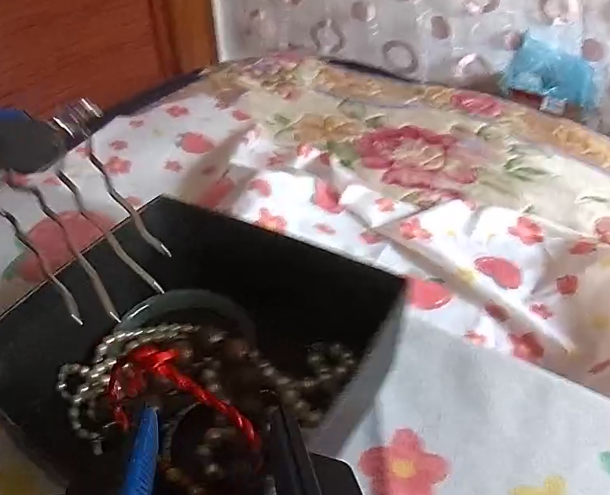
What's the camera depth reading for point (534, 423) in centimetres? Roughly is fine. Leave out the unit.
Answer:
19
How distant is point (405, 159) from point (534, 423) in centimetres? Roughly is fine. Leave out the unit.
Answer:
82
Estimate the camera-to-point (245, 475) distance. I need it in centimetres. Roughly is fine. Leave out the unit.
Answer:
16
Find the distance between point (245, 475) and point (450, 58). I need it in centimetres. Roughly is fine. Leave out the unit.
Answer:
196
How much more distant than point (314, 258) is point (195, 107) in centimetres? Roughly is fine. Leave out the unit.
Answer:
86
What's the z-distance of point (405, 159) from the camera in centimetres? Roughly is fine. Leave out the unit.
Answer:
97
